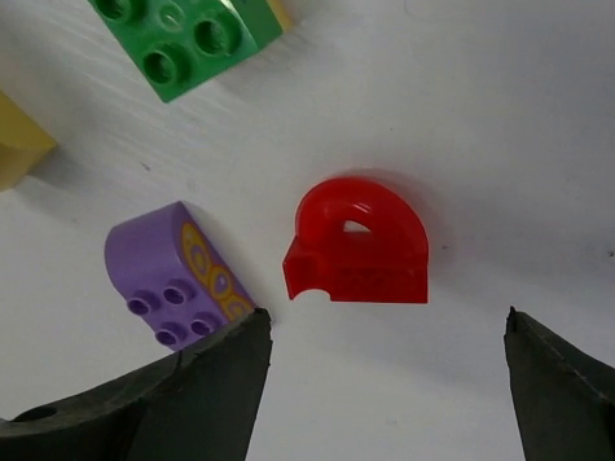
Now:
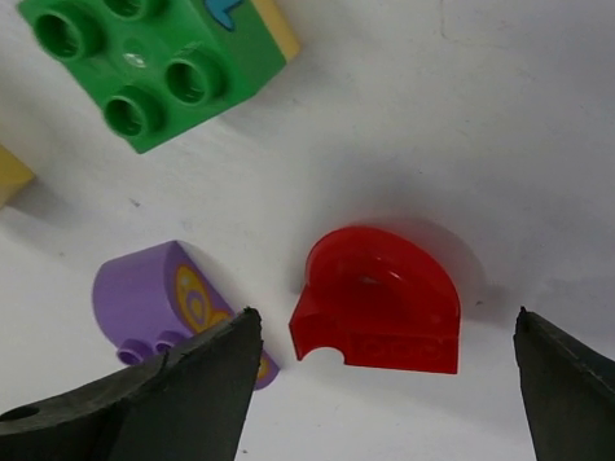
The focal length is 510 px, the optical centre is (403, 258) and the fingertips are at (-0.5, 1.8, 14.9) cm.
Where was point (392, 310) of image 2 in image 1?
[371, 246]
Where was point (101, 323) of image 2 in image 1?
[113, 277]
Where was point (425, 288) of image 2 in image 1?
[398, 225]
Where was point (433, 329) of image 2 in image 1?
[405, 262]
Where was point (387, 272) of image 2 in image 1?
[367, 214]
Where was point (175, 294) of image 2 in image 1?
[181, 246]
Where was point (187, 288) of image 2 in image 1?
[191, 241]
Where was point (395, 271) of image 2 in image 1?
[373, 213]
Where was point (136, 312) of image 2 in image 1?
[145, 266]
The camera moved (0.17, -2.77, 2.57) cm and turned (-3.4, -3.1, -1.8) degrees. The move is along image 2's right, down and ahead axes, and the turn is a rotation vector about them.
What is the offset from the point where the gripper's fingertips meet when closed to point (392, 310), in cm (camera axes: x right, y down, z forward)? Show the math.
Same point in image 1: (371, 246)
Lens distortion: small
Corrected for the turn = (371, 246) rotated by (3.4, 3.1, 1.8) degrees = (399, 215)
Parallax in y = 215 − 310 = -95 px
Pixels from centre = 215 − 258 = -43 px
Depth = (focal length × move down − pixels from centre × move ahead) ÷ parallax = (510 × (-2.77) − (-43) × 2.57) ÷ (-95) = (-1412.7 − (-110.51)) ÷ (-95) = -1302.19 ÷ (-95) = 13.7 cm
Right of the camera = (x − centre x) × depth ÷ focal length = (392 − 403) × 13.7 ÷ 510 = -0.3 cm
Down from the camera = (y − centre y) × depth ÷ focal length = (310 − 258) × 13.7 ÷ 510 = 1.4 cm
Offset = (right, down, depth) − fingertips = (-0.3, 1.4, 13.7) − (-0.5, 1.8, 14.9) = (0.2, -0.4, -1.2) cm
If I closed now, would that point be between the fingertips? maybe
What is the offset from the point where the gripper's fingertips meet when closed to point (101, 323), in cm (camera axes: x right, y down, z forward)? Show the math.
Same point in image 1: (113, 277)
Lens distortion: small
Corrected for the turn = (113, 277) rotated by (3.4, 3.1, 1.8) degrees = (148, 238)
Parallax in y = 238 − 323 = -85 px
Pixels from centre = 238 − 258 = -20 px
Depth = (focal length × move down − pixels from centre × move ahead) ÷ parallax = (510 × (-2.77) − (-20) × 2.57) ÷ (-85) = (-1412.7 − (-51.4)) ÷ (-85) = -1361.3 ÷ (-85) = 16.0 cm
Right of the camera = (x − centre x) × depth ÷ focal length = (101 − 403) × 16.0 ÷ 510 = -9.5 cm
Down from the camera = (y − centre y) × depth ÷ focal length = (323 − 258) × 16.0 ÷ 510 = 2.0 cm
Offset = (right, down, depth) − fingertips = (-9.5, 2.0, 16.0) − (-0.5, 1.8, 14.9) = (-9.0, 0.2, 1.1) cm
If I closed now, would that point be between the fingertips? no
